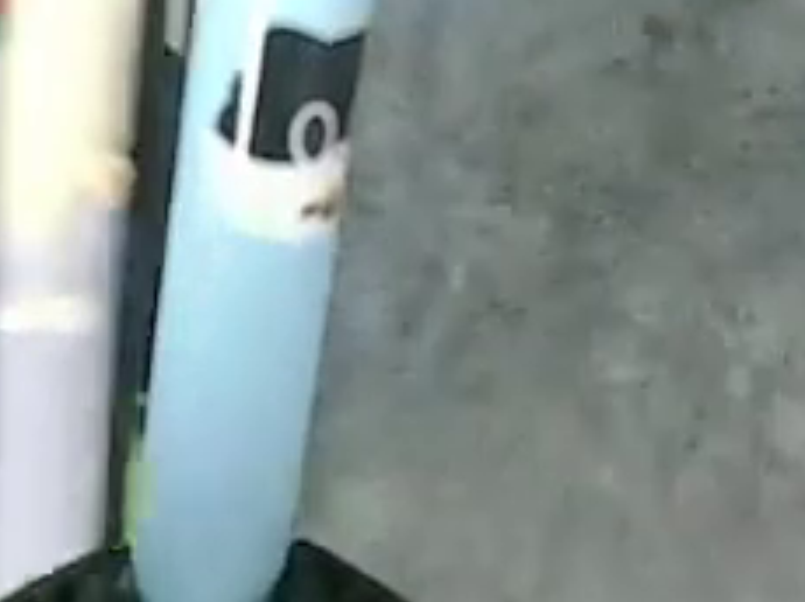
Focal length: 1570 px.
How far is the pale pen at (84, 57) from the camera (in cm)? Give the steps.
Actual size: about 1.2 cm
Opposite edges: (4, 53), (137, 61)
Apparent size = sqrt((137 - 4)^2 + (61 - 53)^2) = 133 px
Depth = focal length * actual size / apparent size = 1570 * 1.2 / 133 = 14.2 cm
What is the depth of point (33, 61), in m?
0.14
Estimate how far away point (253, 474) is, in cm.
12.6
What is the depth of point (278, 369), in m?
0.12
